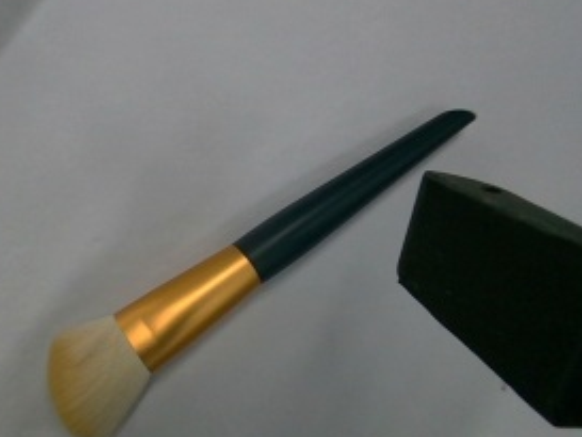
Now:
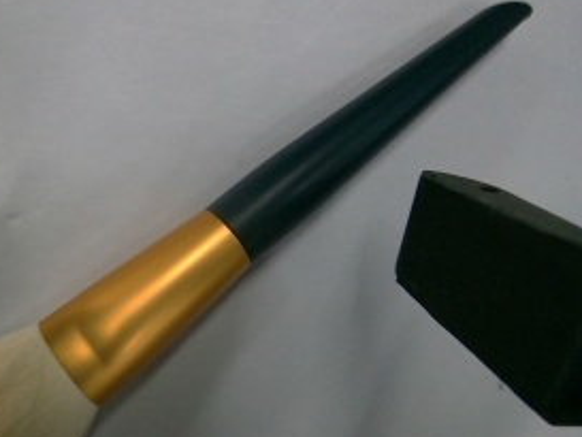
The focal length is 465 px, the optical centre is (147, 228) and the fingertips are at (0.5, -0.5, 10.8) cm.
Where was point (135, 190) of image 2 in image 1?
[182, 227]
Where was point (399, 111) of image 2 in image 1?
[375, 182]
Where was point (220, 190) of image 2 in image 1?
[243, 231]
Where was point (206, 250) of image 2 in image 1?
[231, 271]
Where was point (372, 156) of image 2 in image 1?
[355, 212]
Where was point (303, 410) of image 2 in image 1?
[298, 393]
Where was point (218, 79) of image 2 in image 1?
[245, 152]
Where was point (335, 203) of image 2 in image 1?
[328, 244]
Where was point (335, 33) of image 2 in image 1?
[333, 122]
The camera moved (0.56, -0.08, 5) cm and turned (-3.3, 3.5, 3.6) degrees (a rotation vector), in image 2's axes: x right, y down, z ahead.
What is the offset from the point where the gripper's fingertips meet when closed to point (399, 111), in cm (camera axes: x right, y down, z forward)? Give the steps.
In image 1: (375, 182)
Lens distortion: small
Without the rotation = (375, 182) rotated by (3.3, -3.5, -3.6) degrees = (338, 143)
Shift in x = 338 - 399 = -61 px
Pixels from centre = 338 - 147 = 191 px
Depth = (focal length * move right - pixels from centre * move ahead) / shift = (465 * 0.56 - 191 * 5) / (-61) = (260.4 - 955) / (-61) = -694.6 / (-61) = 11.4 cm
Right of the camera = (x - centre x) * depth / focal length = (399 - 147) * 11.4 / 465 = 6.2 cm
Down from the camera = (y - centre y) * depth / focal length = (111 - 228) * 11.4 / 465 = -2.9 cm
Offset = (right, down, depth) - fingertips = (6.2, -2.9, 11.4) - (0.5, -0.5, 10.8) = (5.7, -2.4, 0.6) cm
Would closing now pinch that exact spot? no
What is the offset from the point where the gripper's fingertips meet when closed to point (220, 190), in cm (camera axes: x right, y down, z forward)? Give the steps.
In image 1: (243, 231)
Lens distortion: small
Without the rotation = (243, 231) rotated by (3.3, -3.5, -3.6) degrees = (213, 199)
Shift in y = 199 - 190 = 9 px, too small to triangulate
Depth ~ 11.8 cm
Right of the camera = (x - centre x) * depth / focal length = (220 - 147) * 11.8 / 465 = 1.9 cm
Down from the camera = (y - centre y) * depth / focal length = (190 - 228) * 11.8 / 465 = -1.0 cm
Offset = (right, down, depth) - fingertips = (1.9, -1.0, 11.8) - (0.5, -0.5, 10.8) = (1.4, -0.5, 1.0) cm
Would closing now pinch that exact spot? maybe
